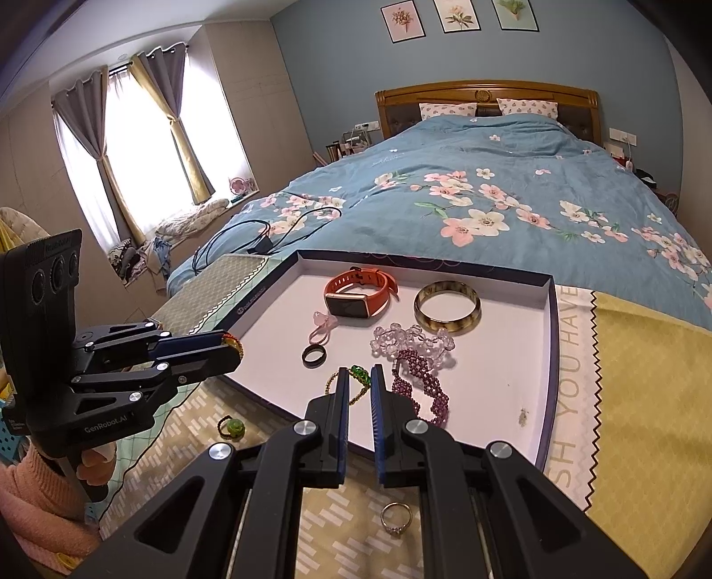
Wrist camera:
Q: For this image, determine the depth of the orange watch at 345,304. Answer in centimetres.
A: 25.5 centimetres
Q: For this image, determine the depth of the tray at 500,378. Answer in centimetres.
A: 17.6 centimetres
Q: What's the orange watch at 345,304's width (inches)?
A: 2.7 inches
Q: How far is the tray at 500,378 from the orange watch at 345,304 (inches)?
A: 5.9 inches
